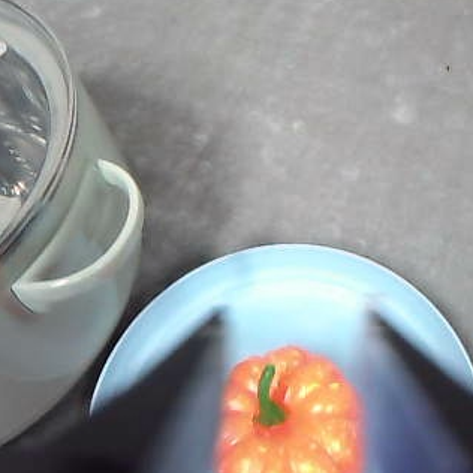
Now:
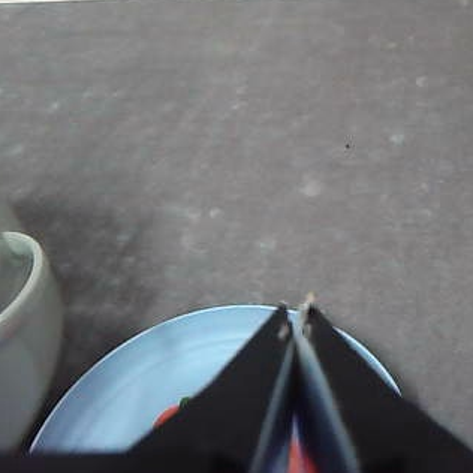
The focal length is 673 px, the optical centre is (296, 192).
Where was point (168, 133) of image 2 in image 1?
[254, 20]
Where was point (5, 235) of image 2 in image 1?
[99, 164]
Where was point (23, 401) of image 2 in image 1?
[104, 320]
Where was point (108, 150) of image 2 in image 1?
[190, 29]
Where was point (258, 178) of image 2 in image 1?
[347, 92]
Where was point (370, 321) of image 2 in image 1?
[448, 278]
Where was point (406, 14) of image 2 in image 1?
out of view
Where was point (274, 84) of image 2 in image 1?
out of view
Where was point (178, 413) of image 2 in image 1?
on the gripper
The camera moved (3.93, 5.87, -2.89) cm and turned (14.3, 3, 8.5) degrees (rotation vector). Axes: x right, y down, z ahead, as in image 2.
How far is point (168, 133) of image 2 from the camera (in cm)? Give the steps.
Match in image 1: (254, 20)
Lens distortion: small
Without the rotation = (254, 20) rotated by (-14.3, -3, -8.5) degrees = (208, 201)
Parallax in y = 201 - 133 = 68 px
Pixels from centre = 201 - 192 = 9 px
Depth = (focal length · move down - pixels from centre · move ahead) / parallax = (673 · 5.87 - 9 · (-2.89)) / 68 = (3950.51 - (-26.01)) / 68 = 3976.52 / 68 = 58.5 cm
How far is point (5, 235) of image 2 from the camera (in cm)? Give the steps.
Match in image 1: (99, 164)
Lens distortion: small
Without the rotation = (99, 164) rotated by (-14.3, -3, -8.5) degrees = (65, 368)
Parallax in y = 368 - 235 = 133 px
Pixels from centre = 368 - 192 = 176 px
Depth = (focal length · move down - pixels from centre · move ahead) / parallax = (673 · 5.87 - 176 · (-2.89)) / 133 = (3950.51 - (-508.64)) / 133 = 4459.15 / 133 = 33.5 cm
